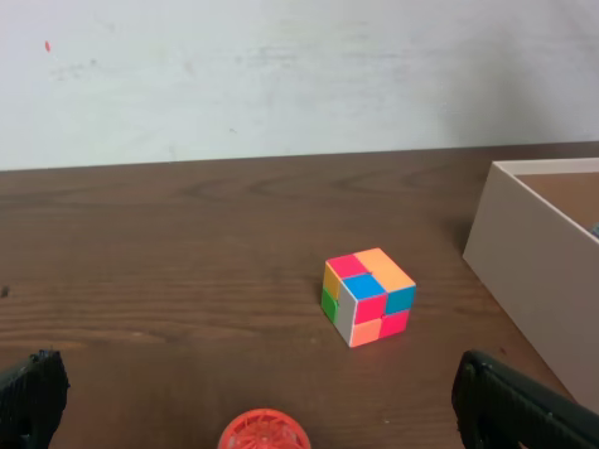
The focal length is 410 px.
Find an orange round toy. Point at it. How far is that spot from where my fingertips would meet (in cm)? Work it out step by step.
Where the fingertips would meet: pixel (249, 372), depth: about 9.5 cm
Orange round toy: pixel (262, 433), depth: about 22.9 cm
Ahead = object depth - fingertip depth = 22.9 - 9.5 = 13.4 cm
Right of the fingertips: about 0.6 cm
Down from the fingertips: about 8.2 cm
Straight-line distance = sqrt(ahead^2 + right^2 + down^2) = sqrt(13.4^2 + 0.6^2 + 8.2^2) = 15.7 cm
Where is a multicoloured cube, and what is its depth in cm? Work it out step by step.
Position in the image: (368, 289)
Edge pixels: (323, 308), (413, 282)
Span in the image = sqrt((413 - 323)^2 + (308 - 282)^2) = 94 px
True span: about 7.3 cm
Depth = focal length * true span / span in the image = 410 * 7.3 / 94 = 31.8 cm
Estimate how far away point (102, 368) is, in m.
0.30
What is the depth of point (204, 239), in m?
0.44
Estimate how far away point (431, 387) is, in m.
0.28
